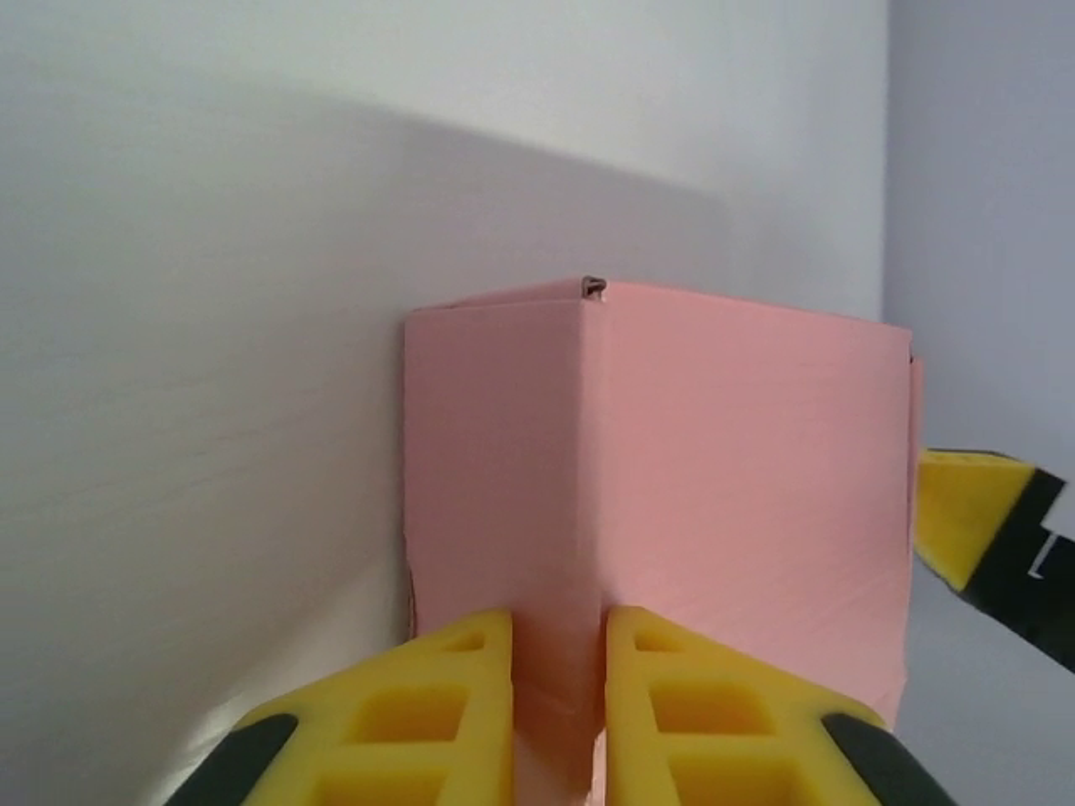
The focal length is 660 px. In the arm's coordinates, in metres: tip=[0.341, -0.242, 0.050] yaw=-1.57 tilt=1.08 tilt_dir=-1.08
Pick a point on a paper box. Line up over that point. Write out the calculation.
Paper box: pixel (739, 487)
Going straight down, the gripper lands at: (545, 647)
Offset right in the picture ~ 0.049 m
Offset up in the picture ~ 0.018 m
Picture right, in the arm's axes = (cos(yaw), sin(yaw)) = (cos(-1.57), sin(-1.57)) = (0.001, -1.000)
Picture up, in the arm's axes = (-sin(yaw), cos(yaw)) = (1.000, 0.001)
Move = offset right * picture right + offset up * picture up = 0.049 * (0.001, -1.000) + 0.018 * (1.000, 0.001) = (0.018, -0.049) m
New position = tip + move = (0.341, -0.242) + (0.018, -0.049) = (0.359, -0.291) m
Distance to move = sqrt(0.018**2 + (-0.049)**2) = 0.052 m
Lined up already (within 0.02 m)? 0.052 >= 0.02, so no
